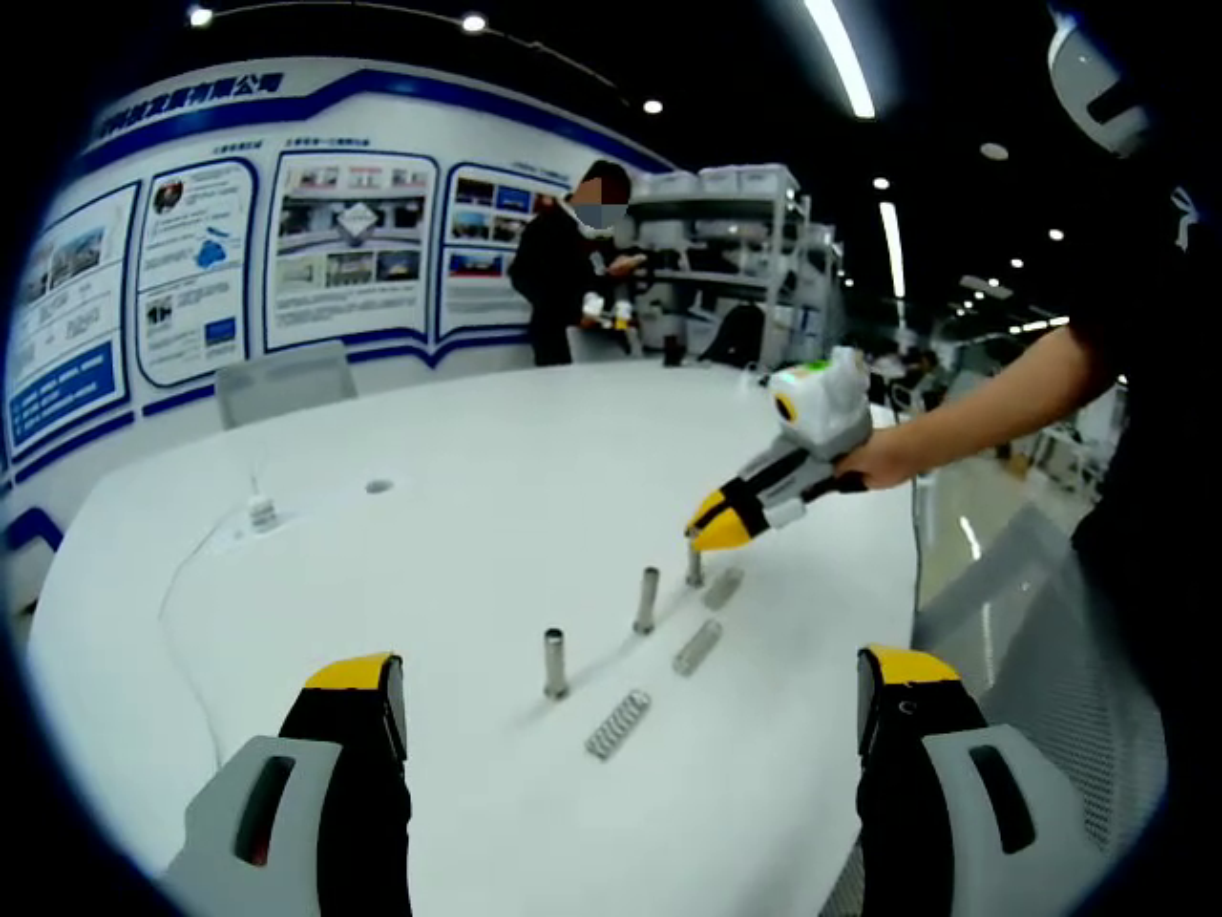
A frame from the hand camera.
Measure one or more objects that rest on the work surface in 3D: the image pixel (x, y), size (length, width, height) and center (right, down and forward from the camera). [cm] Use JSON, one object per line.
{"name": "metal cylindrical pin", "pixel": [556, 686], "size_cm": [1.3, 0.9, 5.7], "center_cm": [-3.5, 13.0, 22.5]}

